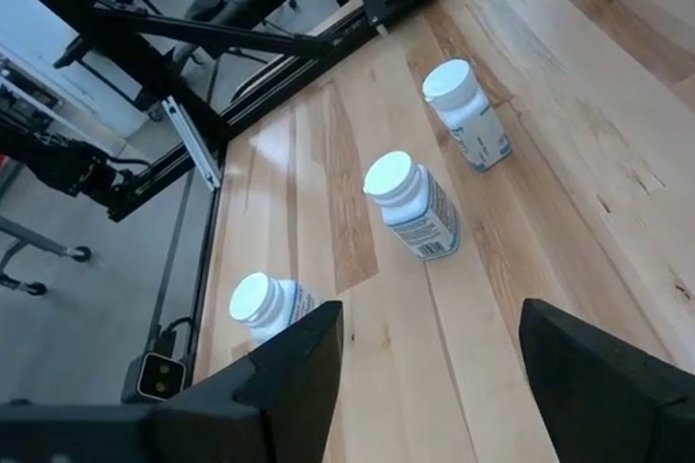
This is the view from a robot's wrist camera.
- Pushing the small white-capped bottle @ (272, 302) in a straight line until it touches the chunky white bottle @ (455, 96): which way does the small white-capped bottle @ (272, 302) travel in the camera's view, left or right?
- Right.
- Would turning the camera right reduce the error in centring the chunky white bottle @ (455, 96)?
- Yes.
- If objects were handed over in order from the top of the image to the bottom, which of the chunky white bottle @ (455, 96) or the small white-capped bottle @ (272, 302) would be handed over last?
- The small white-capped bottle.
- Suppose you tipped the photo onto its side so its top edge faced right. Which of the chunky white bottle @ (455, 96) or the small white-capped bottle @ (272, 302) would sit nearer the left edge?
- The small white-capped bottle.
